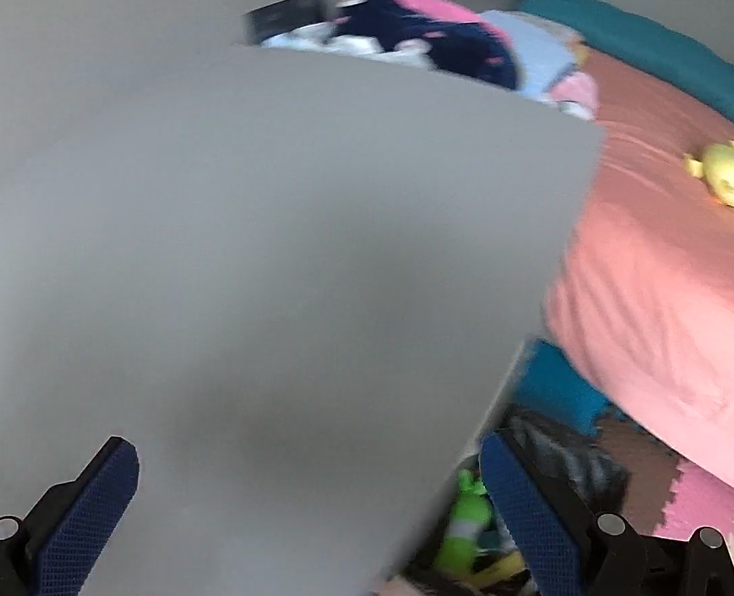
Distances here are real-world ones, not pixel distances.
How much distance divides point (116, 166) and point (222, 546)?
284 mm

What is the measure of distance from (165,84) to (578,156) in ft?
1.342

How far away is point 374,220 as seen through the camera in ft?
0.694

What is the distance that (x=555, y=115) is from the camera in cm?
29.3

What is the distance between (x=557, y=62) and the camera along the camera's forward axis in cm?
70.4

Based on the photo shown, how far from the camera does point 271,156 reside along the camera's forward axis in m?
0.255

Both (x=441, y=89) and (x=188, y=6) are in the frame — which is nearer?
(x=441, y=89)

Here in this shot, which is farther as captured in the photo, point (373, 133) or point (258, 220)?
point (373, 133)

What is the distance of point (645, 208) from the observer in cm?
56.9

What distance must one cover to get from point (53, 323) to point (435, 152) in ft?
0.813

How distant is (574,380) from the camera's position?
2.620 feet

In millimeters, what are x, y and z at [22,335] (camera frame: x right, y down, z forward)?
(-191, 19, 172)

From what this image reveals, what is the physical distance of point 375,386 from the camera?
0.154 m

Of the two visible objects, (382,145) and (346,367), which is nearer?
(346,367)

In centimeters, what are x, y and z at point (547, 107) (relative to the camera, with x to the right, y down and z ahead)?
(15.7, -16.0, 30.2)

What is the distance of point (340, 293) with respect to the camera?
7.18 inches

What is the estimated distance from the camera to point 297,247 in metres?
0.201

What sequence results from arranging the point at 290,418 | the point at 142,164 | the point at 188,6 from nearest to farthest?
the point at 290,418 → the point at 142,164 → the point at 188,6

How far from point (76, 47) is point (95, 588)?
467mm

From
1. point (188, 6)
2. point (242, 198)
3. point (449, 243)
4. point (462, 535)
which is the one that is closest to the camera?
point (449, 243)

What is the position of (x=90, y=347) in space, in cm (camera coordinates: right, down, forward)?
(-13.2, 2.3, 16.7)

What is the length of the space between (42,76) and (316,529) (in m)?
0.461
